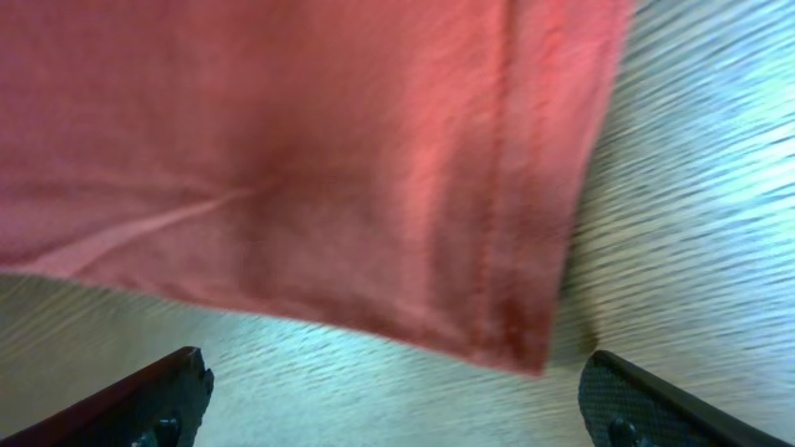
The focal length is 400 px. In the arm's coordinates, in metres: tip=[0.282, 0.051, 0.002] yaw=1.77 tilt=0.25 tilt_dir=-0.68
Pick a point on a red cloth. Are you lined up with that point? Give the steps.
Red cloth: at (296, 159)
Spot straight below the gripper: (402, 331)
Offset right in the image ≈ -0.023 m
Offset up in the image ≈ 0.047 m
Image right, in the arm's axes = (cos(yaw), sin(yaw)) = (cos(1.77), sin(1.77)) = (-0.198, 0.980)
Image up, in the arm's axes = (-sin(yaw), cos(yaw)) = (-0.980, -0.198)
Move = offset right × image right + offset up × image up = -0.023 × (-0.198, 0.980) + 0.047 × (-0.980, -0.198) = (-0.042, -0.032) m
Target = tip + move = (0.282, 0.051) + (-0.042, -0.032) = (0.240, 0.019) m
Length of the move = √((-0.042)² + (-0.032)²) = 0.053 m
Lined up (within 0.02 m)? 0.053 ≥ 0.02, so no
